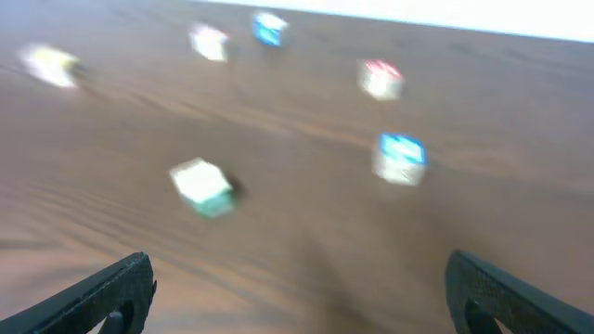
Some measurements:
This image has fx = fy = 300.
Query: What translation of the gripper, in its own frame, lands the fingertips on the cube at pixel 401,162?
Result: Right by 3.7 inches, down by 1.5 inches, forward by 6.9 inches
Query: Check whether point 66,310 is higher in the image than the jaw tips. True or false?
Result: False
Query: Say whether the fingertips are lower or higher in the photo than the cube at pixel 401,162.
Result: Lower
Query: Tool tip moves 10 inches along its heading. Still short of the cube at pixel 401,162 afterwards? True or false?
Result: False
